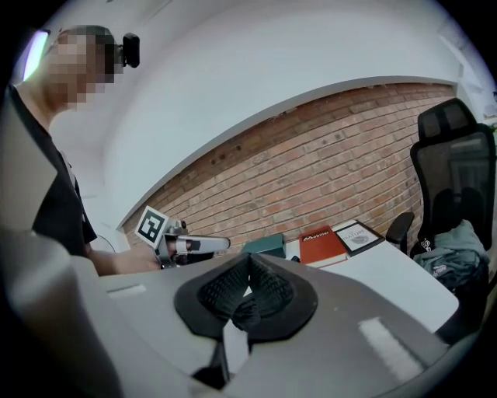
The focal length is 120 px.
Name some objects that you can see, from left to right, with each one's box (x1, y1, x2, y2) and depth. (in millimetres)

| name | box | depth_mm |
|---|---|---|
| green box | [242, 233, 286, 259] | 546 |
| red book | [299, 226, 347, 267] | 412 |

